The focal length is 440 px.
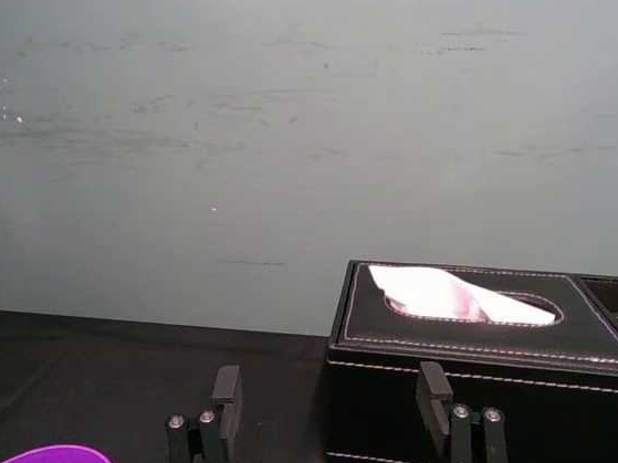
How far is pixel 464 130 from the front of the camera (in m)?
0.58

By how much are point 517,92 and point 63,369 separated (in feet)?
1.96

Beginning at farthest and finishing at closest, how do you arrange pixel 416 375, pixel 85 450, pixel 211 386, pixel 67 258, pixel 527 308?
pixel 67 258 > pixel 211 386 > pixel 527 308 > pixel 416 375 > pixel 85 450

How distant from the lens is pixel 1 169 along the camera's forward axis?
72.4cm

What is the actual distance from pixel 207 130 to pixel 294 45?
175 millimetres

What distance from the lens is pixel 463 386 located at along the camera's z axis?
0.25 m

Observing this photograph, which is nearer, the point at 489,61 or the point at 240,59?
the point at 489,61

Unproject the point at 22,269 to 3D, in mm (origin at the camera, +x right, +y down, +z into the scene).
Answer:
(-533, 70, 793)

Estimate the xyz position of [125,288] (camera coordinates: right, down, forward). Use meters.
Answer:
(-0.329, 0.103, 0.770)

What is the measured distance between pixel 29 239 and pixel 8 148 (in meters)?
0.16

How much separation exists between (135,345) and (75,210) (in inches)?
16.38

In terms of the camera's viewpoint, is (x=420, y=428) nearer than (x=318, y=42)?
Yes

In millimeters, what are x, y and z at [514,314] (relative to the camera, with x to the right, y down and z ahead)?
(133, 54, 281)

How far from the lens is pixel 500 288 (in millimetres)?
316

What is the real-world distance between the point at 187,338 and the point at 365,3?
0.45 m

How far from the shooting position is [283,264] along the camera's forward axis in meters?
0.70

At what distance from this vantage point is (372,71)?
0.58 m

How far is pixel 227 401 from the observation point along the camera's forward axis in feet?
0.51

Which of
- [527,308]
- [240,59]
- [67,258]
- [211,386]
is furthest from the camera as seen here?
[67,258]

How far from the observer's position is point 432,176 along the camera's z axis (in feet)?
2.01

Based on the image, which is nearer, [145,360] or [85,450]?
[85,450]

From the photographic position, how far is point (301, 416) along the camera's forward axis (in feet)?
1.08

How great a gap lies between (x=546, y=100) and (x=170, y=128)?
20.32 inches
